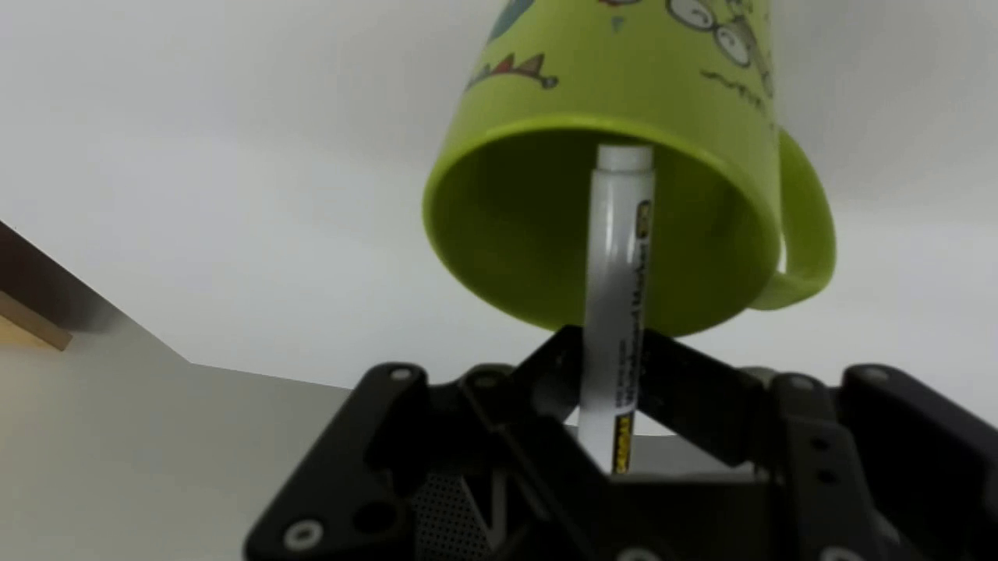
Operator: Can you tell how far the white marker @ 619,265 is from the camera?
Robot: 134 mm, roughly.
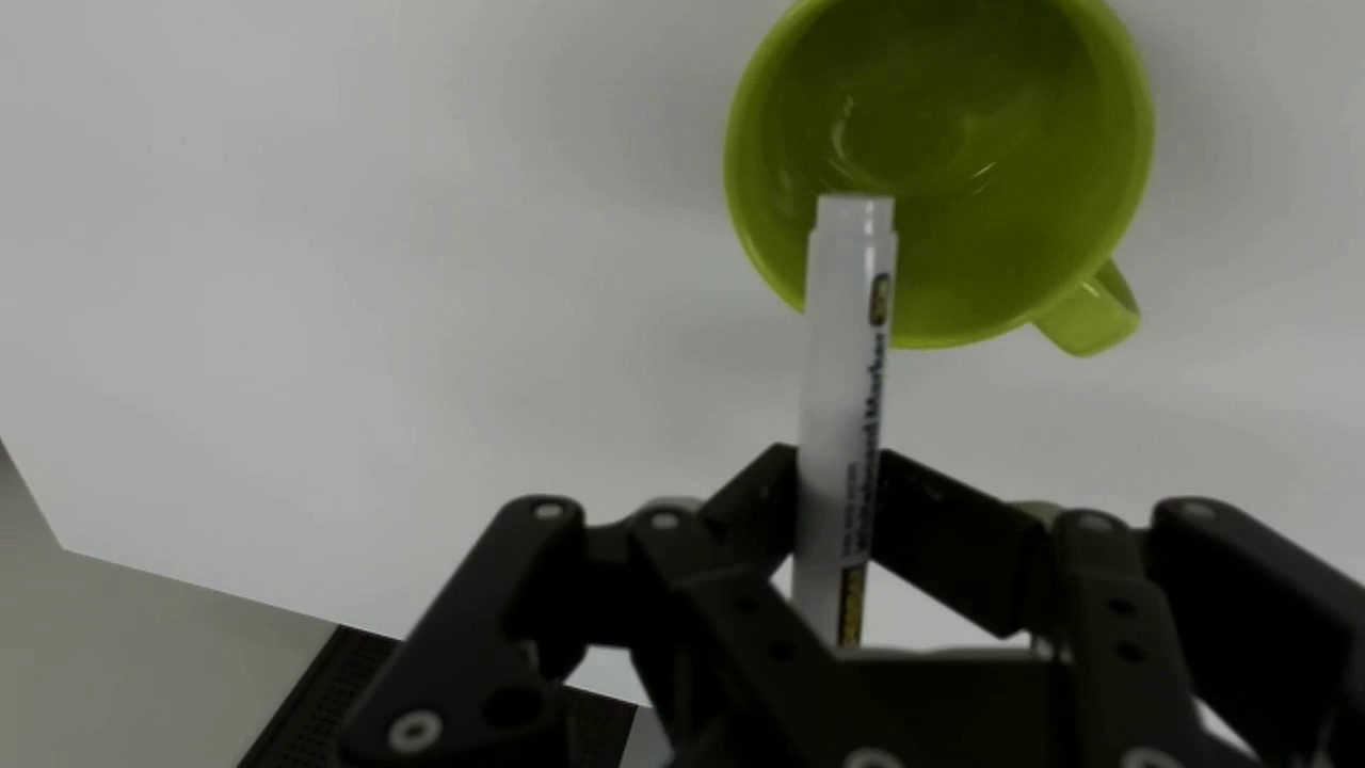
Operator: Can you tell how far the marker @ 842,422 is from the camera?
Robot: 141 mm, roughly.
